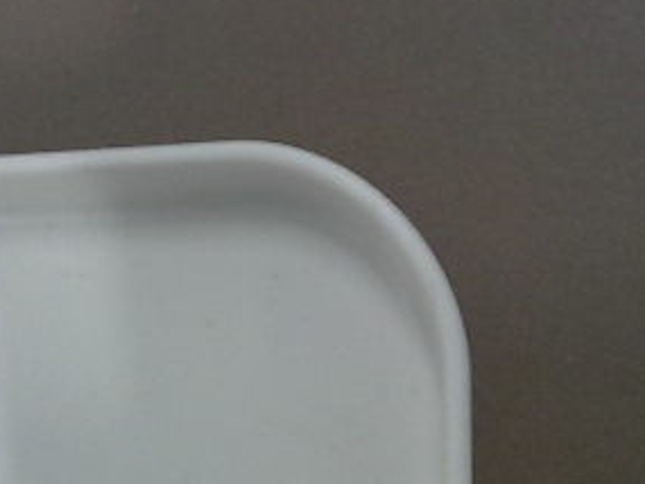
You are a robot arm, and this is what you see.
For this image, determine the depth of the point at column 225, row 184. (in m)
0.198 m
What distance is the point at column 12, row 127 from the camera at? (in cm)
23.1 cm
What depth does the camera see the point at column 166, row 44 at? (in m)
0.220 m
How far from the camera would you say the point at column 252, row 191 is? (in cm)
19.7 cm
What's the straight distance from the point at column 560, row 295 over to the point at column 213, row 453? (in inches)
2.8 in
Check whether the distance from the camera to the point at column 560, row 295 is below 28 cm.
yes
